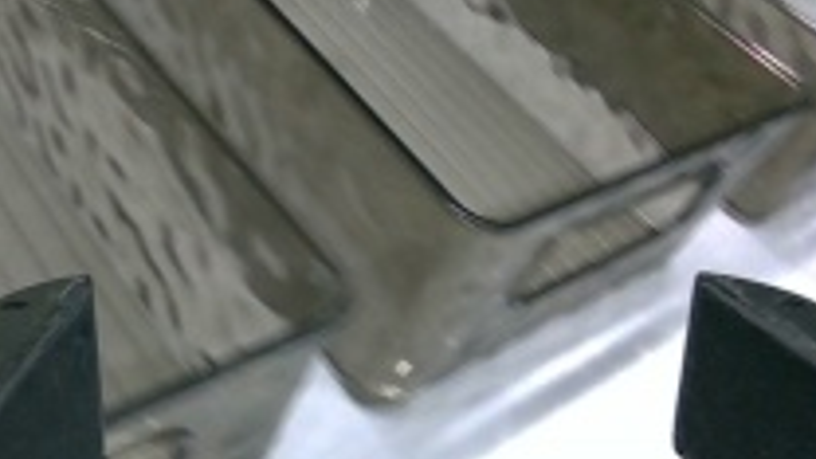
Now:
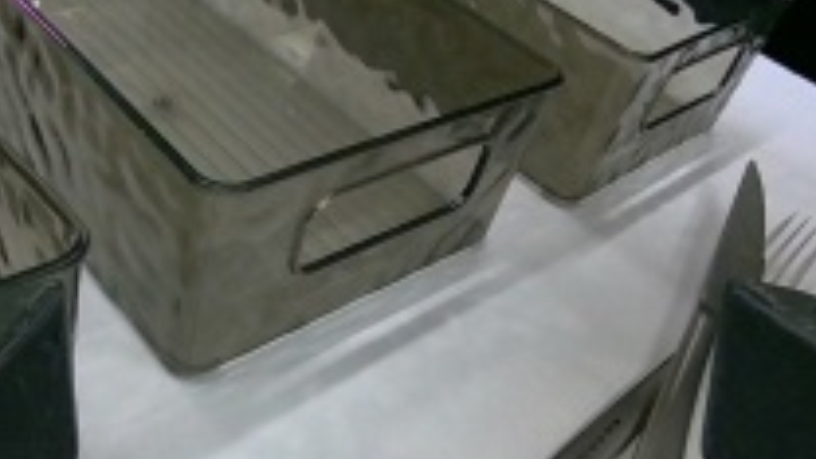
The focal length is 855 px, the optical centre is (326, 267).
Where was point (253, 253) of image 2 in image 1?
[482, 287]
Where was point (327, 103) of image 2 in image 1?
[492, 83]
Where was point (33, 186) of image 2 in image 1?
[267, 199]
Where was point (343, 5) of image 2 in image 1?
out of view
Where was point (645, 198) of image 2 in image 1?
out of view
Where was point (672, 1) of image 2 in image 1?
out of view
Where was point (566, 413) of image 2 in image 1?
out of view
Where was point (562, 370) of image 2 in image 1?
hidden
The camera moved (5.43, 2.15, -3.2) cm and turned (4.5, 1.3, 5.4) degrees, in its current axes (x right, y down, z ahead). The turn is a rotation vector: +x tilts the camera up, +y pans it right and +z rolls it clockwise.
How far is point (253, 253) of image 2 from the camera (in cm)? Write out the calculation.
Same point in image 1: (482, 287)
Lens distortion: small
With the camera's turn undone = (482, 287) rotated by (-4.5, -1.3, -5.4) degrees = (467, 340)
Shift in x = 467 - 253 = 214 px
Pixels from centre = 467 - 326 = 141 px
Depth = (focal length * move right - pixels from centre * move ahead) / shift = (855 * 5.43 - 141 * (-3.2)) / 214 = (4642.65 - (-451.2)) / 214 = 5093.85 / 214 = 23.8 cm
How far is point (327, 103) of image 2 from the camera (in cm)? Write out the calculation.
Same point in image 1: (492, 83)
Lens distortion: small
With the camera's turn undone = (492, 83) rotated by (-4.5, -1.3, -5.4) degrees = (455, 139)
Shift in x = 455 - 327 = 128 px
Pixels from centre = 455 - 326 = 129 px
Depth = (focal length * move right - pixels from centre * move ahead) / shift = (855 * 5.43 - 129 * (-3.2)) / 128 = (4642.65 - (-412.8)) / 128 = 5055.45 / 128 = 39.5 cm
